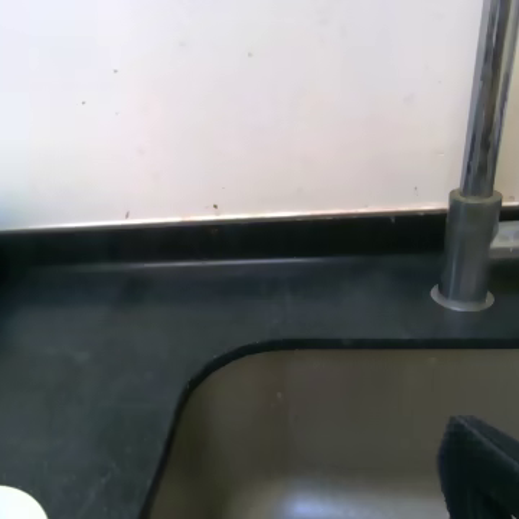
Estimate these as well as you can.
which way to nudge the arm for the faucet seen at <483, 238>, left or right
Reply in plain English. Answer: The side of the gripper that the faucet seen at <483, 238> is on is the right.
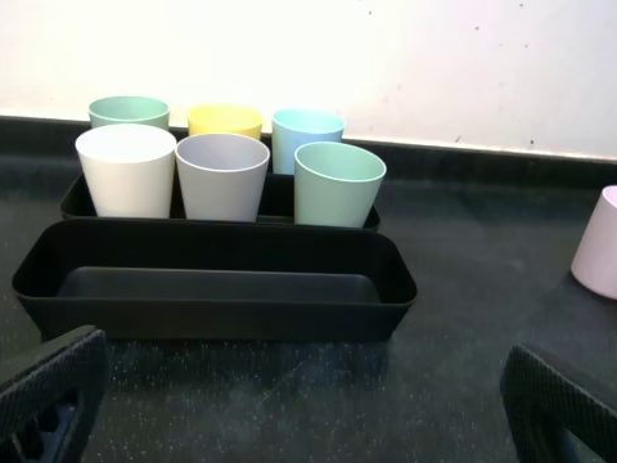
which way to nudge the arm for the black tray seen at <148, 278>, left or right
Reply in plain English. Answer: The side of the gripper that the black tray seen at <148, 278> is on is the left.
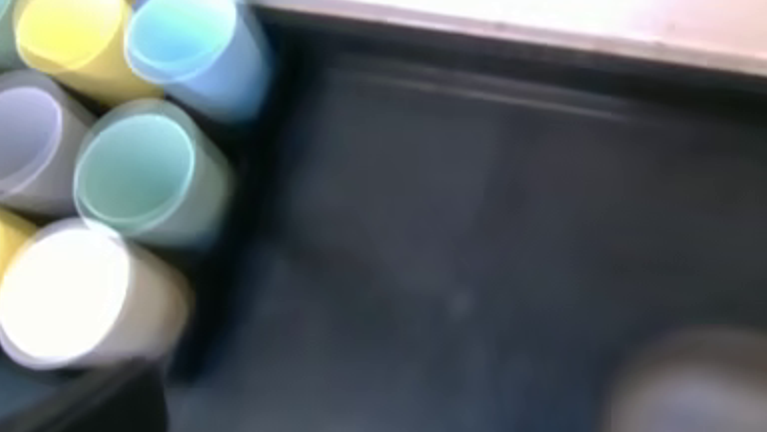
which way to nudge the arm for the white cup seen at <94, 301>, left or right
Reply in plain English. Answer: The side of the gripper that the white cup seen at <94, 301> is on is the left.
